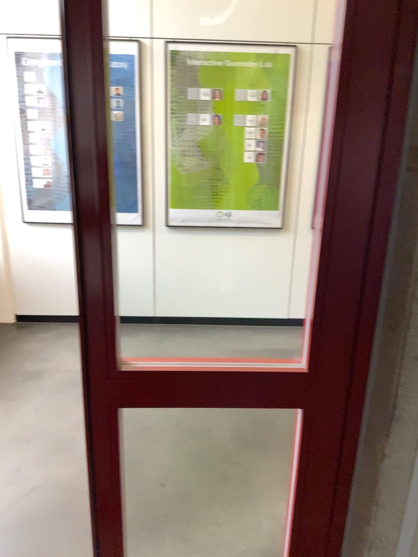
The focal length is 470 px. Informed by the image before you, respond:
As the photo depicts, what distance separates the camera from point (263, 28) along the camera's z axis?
322cm

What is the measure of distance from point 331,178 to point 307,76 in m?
2.75

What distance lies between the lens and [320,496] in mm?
1095

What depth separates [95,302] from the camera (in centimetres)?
93

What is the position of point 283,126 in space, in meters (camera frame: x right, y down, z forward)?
(0.55, -1.08, 3.43)

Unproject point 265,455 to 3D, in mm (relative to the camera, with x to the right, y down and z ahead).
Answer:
(292, 928, 2367)

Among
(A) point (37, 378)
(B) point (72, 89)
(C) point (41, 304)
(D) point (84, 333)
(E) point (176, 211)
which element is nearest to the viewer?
(B) point (72, 89)

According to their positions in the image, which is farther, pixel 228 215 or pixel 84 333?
pixel 228 215

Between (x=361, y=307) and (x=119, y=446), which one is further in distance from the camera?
(x=119, y=446)

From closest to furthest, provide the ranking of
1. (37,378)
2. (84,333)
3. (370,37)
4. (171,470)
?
(370,37) → (84,333) → (171,470) → (37,378)

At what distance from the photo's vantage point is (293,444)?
1060 millimetres

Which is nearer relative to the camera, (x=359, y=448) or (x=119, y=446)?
(x=359, y=448)

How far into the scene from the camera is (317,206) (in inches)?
34.9

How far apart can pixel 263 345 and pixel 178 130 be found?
1762 mm

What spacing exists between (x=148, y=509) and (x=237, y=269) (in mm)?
2102

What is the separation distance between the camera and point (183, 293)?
3.78 m

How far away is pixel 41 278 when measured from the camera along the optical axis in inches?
146

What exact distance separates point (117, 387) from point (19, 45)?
9.99 ft

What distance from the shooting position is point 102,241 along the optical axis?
2.95 ft

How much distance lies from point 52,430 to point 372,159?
2242 millimetres

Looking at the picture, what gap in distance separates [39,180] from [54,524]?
7.87 feet

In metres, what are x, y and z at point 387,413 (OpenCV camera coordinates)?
(0.37, 0.29, 0.95)

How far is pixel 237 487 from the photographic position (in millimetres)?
2148
